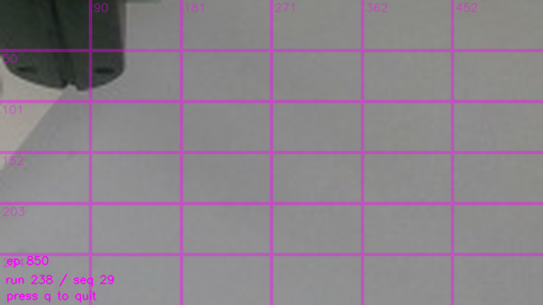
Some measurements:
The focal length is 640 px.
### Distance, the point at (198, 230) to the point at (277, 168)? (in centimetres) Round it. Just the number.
3

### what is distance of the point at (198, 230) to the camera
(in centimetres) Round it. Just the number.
19

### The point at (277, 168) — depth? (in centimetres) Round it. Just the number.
18

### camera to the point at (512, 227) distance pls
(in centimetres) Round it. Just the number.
20

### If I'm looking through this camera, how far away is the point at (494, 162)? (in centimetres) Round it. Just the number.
18

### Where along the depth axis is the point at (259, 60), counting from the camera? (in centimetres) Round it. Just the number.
16

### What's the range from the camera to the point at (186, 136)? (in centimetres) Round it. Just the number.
17

